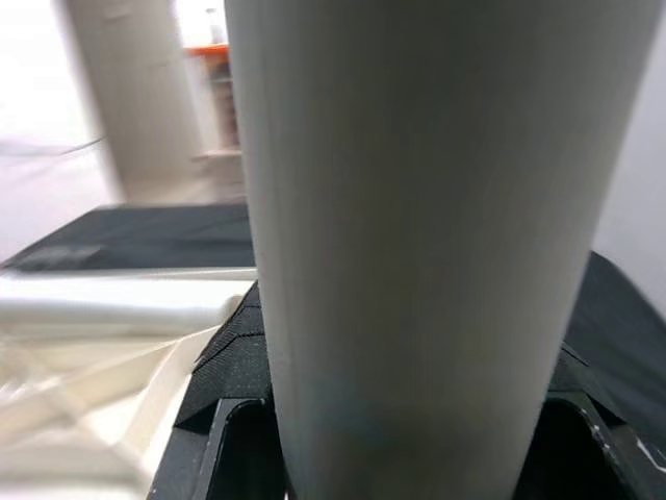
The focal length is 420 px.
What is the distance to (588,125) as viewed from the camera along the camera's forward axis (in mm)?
39

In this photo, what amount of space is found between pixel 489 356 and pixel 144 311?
0.349 metres

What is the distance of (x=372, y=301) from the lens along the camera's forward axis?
48mm

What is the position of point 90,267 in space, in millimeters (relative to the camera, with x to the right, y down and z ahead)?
(-305, 29, 530)

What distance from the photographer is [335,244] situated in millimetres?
46

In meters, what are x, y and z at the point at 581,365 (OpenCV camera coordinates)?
(0.041, 0.020, 0.069)

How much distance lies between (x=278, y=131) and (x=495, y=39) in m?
0.022

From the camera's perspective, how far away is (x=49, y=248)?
0.603m

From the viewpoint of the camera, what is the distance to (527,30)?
0.115 ft

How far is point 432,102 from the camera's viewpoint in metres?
0.038

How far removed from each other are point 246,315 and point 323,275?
31mm

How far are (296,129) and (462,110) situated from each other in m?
0.016

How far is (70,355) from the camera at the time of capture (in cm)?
33.6

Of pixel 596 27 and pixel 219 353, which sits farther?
pixel 219 353

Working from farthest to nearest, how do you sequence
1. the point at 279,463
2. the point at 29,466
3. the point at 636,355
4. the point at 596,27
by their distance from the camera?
the point at 636,355, the point at 29,466, the point at 279,463, the point at 596,27

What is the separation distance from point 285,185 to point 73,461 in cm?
28.7

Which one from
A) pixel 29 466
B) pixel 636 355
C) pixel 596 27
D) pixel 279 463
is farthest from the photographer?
pixel 636 355

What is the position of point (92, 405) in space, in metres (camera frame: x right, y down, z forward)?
(-0.172, 0.115, 0.300)

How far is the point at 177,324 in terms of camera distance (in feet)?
1.134

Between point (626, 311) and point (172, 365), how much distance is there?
411 millimetres

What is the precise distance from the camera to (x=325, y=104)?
0.133 feet

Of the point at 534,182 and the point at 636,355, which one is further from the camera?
the point at 636,355

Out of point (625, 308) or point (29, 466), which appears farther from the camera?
point (625, 308)
